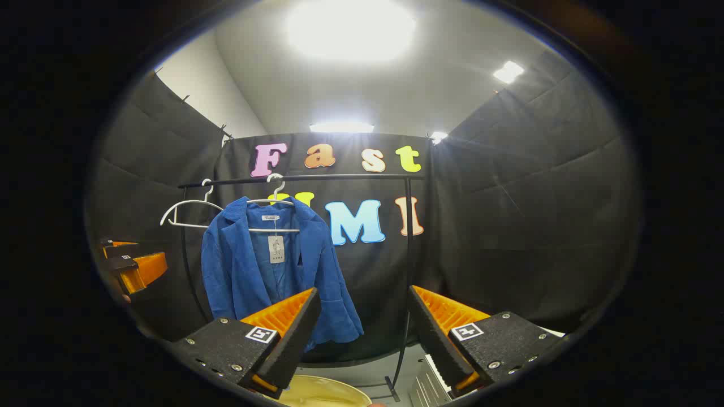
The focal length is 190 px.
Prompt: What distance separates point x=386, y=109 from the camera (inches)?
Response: roughly 97.8 inches

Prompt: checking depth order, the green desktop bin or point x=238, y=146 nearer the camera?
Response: not found

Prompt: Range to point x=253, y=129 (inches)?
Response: roughly 91.8 inches

